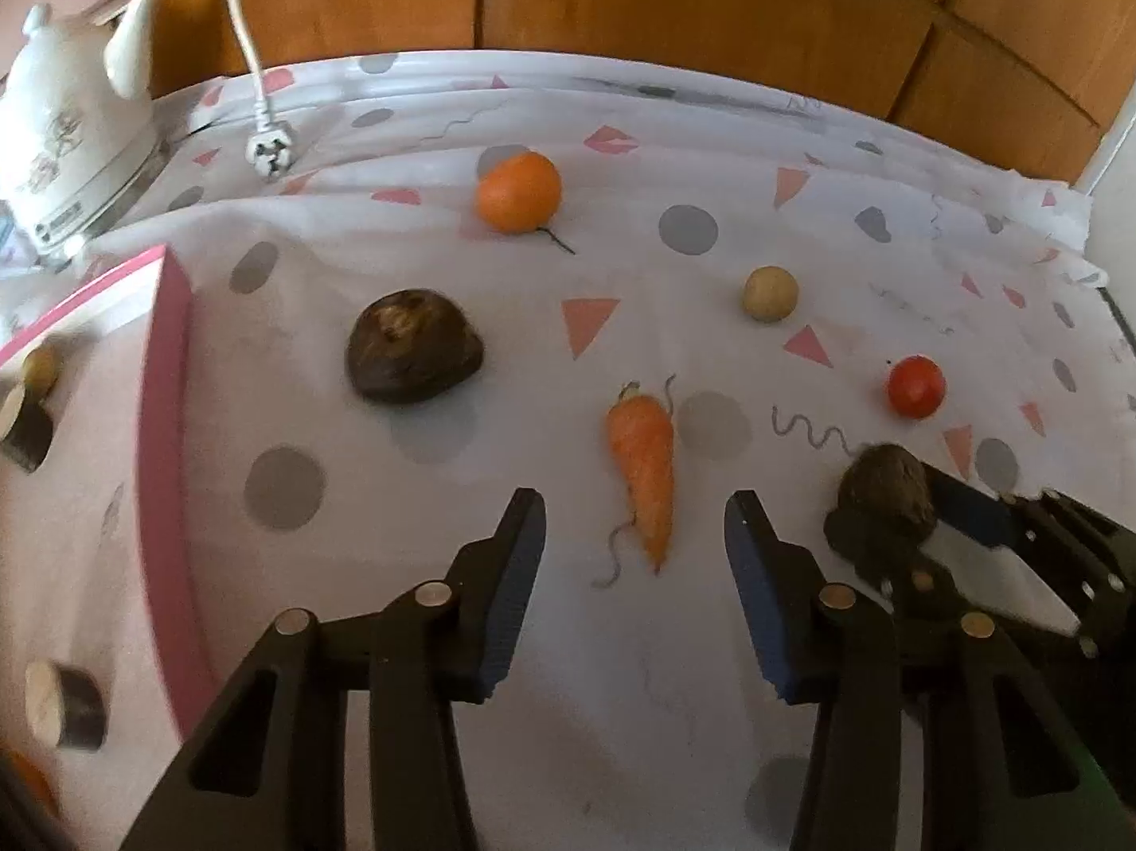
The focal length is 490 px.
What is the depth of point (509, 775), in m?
0.094
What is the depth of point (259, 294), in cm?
16.5
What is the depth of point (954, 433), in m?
0.201
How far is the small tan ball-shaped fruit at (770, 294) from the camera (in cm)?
21.9
